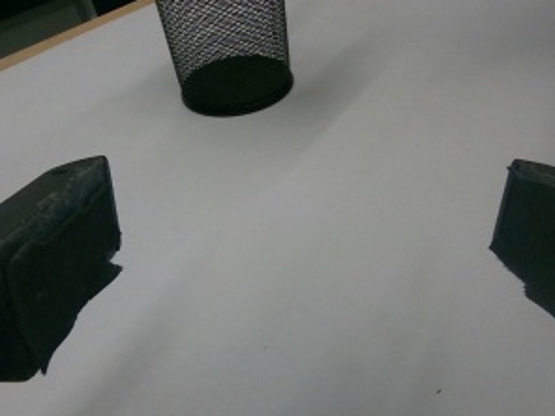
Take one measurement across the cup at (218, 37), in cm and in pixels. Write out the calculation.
Real span ~ 7.6 cm
Edge pixels: (168, 43), (285, 31)
Apparent span = sqrt((285 - 168)**2 + (43 - 31)**2) = 118 px
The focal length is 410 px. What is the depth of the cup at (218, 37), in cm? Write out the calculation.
Distance from the camera = focal length * real span / apparent span = 410 * 7.6 / 118 = 26.4 cm
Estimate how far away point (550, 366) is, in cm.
13.1
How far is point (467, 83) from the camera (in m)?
0.275
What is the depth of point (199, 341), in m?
0.151
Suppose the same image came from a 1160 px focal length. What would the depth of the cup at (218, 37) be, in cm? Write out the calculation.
Distance from the camera = focal length * real span / apparent span = 1160 * 7.6 / 118 = 74.7 cm
